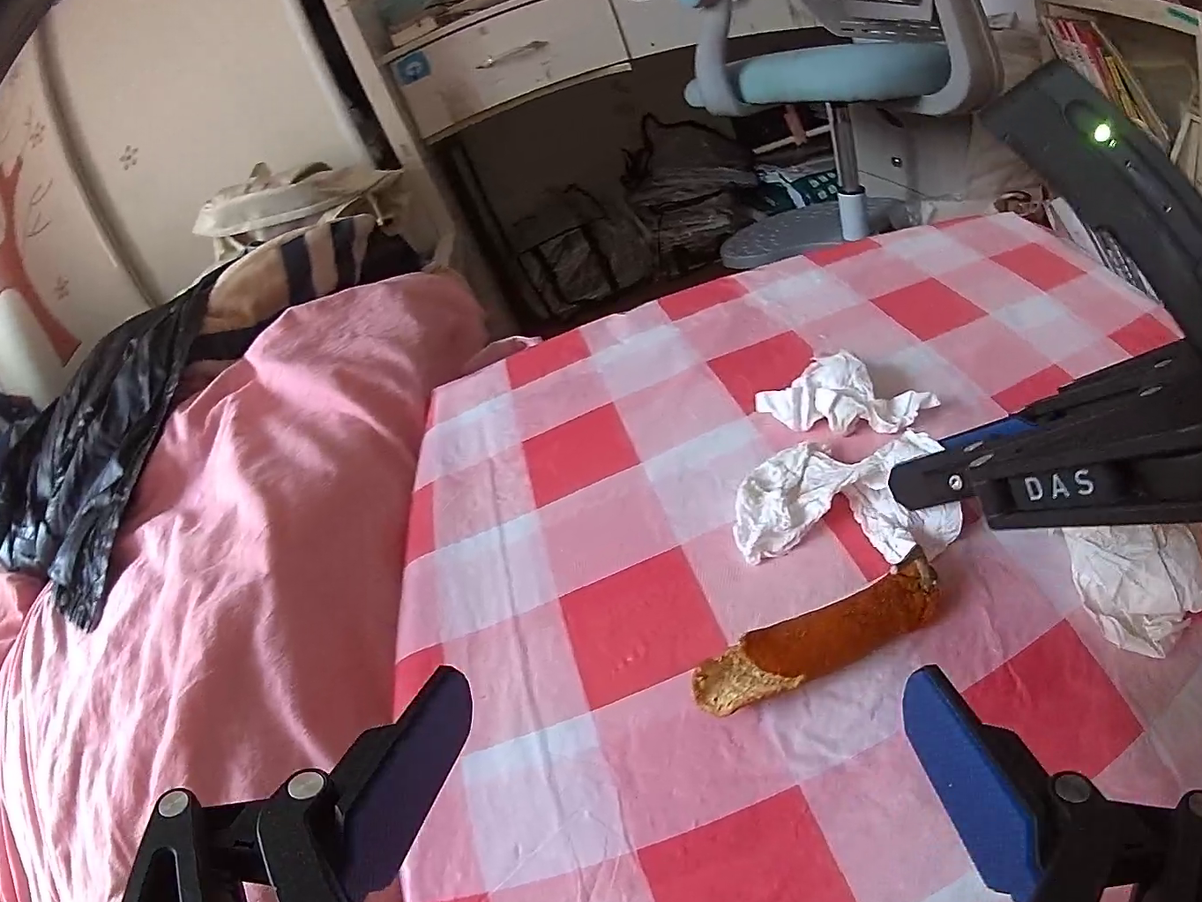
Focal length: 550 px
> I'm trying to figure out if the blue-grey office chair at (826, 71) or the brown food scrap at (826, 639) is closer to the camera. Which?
the brown food scrap
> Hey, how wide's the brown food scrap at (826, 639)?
2.3 cm
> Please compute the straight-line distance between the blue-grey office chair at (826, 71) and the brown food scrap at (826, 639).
71.4 cm
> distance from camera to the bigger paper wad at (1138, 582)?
16.1 cm
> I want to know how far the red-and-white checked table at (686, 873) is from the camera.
14.5 cm
